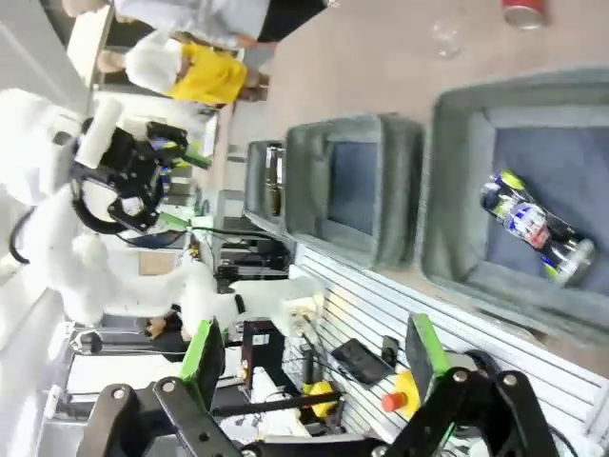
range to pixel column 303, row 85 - 85.9 cm
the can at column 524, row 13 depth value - 27.9 cm
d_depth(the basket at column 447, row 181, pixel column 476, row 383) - 29.4 cm
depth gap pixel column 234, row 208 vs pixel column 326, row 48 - 239.2 cm
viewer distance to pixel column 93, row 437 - 7.1 cm
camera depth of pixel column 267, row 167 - 91.8 cm
